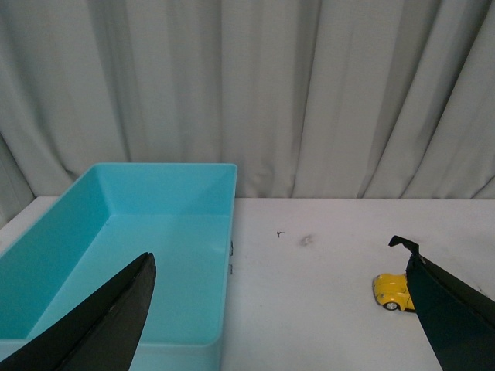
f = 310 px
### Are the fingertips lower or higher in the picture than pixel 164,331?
higher

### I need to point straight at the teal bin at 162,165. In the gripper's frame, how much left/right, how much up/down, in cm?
left: 14.7 cm, down: 15.0 cm

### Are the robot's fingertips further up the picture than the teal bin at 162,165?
no

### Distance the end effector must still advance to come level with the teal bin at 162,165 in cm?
about 38.3 cm

